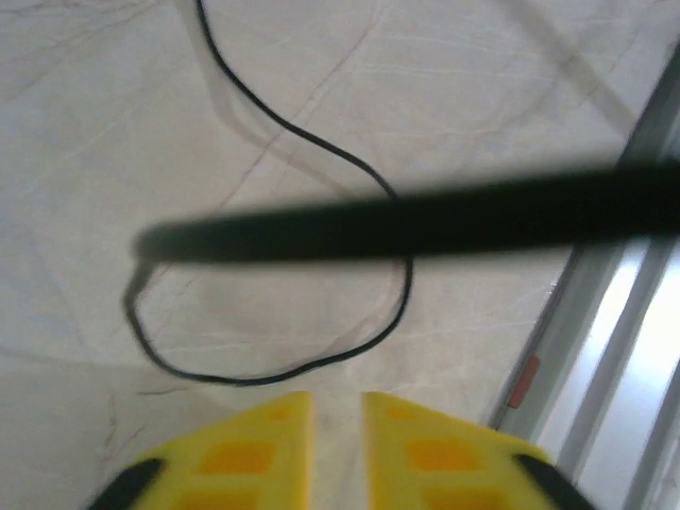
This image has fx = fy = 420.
Prompt: Depth to the spot at 628,360, please. Measure in centimeters. Use a full sentence.
Response: The estimated depth of the spot at 628,360 from the camera is 13.3 centimeters.

Prompt: At what distance from the camera does the spot at 613,283 appear? Measure in centimeters. Use a full sentence.
Response: The distance from the camera to the spot at 613,283 comes out to 13.5 centimeters.

Prompt: What's the as-the-crow-flies distance from the spot at 33,247 to the spot at 364,480? Measure in centimeters. Use a full sentence.
Response: Going straight from the spot at 33,247 to the spot at 364,480 covers 9.4 centimeters.

Prompt: Camera-to-spot at 165,264 range? Measure in centimeters. Use a full sentence.
Response: The spot at 165,264 lies at roughly 9.5 centimeters from the camera.

Prompt: Find which of the spot at 465,408 and the spot at 33,247 lies farther from the camera. Use a full sentence.
Response: Out of the spot at 465,408 and the spot at 33,247, the one further from the camera is the spot at 465,408.

Prompt: Quick check: how far is the spot at 165,264 from the spot at 469,342? Measure in centimeters. Use a full sentence.
Response: The direct distance between the spot at 165,264 and the spot at 469,342 works out to 8.3 centimeters.

